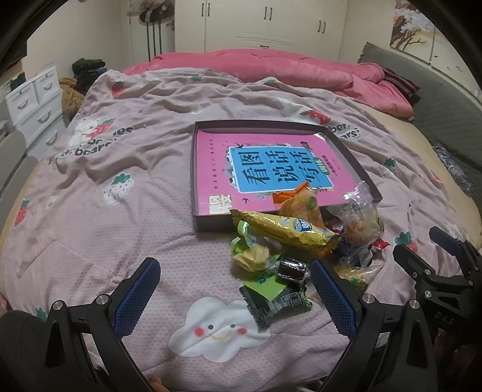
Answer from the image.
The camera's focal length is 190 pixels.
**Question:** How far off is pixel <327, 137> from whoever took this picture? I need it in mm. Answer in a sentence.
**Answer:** The distance between the lens and pixel <327, 137> is 377 mm.

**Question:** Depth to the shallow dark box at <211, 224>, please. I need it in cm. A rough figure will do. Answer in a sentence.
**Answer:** Along the camera's viewing axis, the shallow dark box at <211, 224> is 21 cm out.

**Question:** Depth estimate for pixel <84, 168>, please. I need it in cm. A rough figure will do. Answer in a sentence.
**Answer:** Pixel <84, 168> appears at a camera distance of 25 cm.

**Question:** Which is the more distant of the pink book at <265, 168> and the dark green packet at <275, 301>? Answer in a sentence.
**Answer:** Checking the pink book at <265, 168> against the dark green packet at <275, 301>, the farther from the camera turns out to be the pink book.

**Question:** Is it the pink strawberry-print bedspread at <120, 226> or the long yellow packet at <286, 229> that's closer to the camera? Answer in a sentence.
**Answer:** In the depth comparison of the pink strawberry-print bedspread at <120, 226> and the long yellow packet at <286, 229>, the closer one is the long yellow packet.

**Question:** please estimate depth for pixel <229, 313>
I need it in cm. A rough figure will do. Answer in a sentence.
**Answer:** The distance from the camera to pixel <229, 313> is 16 cm.

